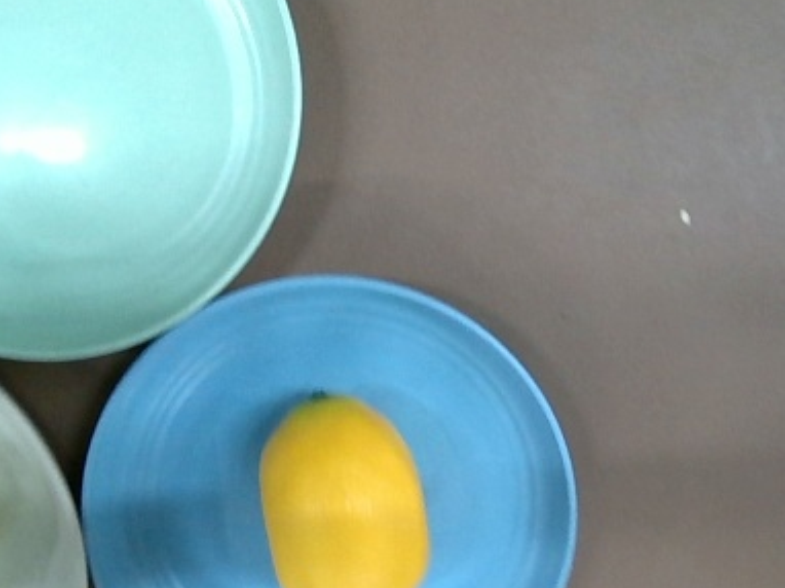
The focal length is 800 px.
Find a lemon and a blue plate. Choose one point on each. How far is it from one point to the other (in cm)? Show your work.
Lemon: at (342, 484), depth: about 28.1 cm
Blue plate: at (185, 582), depth: about 33.6 cm
Gap across the image: about 8.9 cm
Depth gap = 33.6 - 28.1 = 5.5 cm
Straight-line distance = sqrt(gap across the image^2 + depth gap^2) = sqrt(8.9^2 + 5.5^2) = 10.5 cm
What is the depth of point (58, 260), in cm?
31.6
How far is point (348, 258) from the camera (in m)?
0.325
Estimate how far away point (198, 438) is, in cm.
32.9
